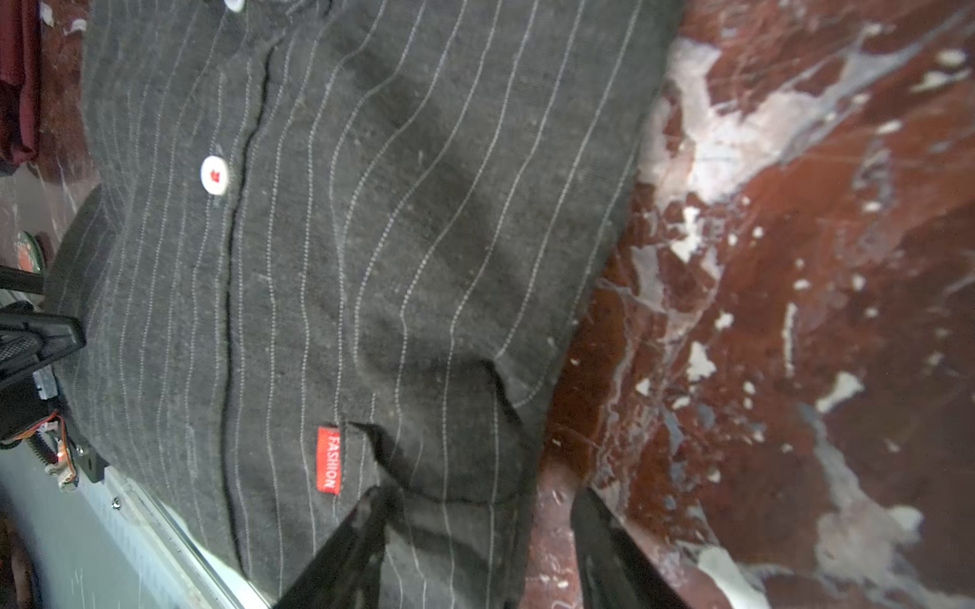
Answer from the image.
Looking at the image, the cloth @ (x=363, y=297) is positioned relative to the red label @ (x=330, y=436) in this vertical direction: up.
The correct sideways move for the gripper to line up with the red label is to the left.
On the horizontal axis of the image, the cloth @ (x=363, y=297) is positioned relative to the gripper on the left.
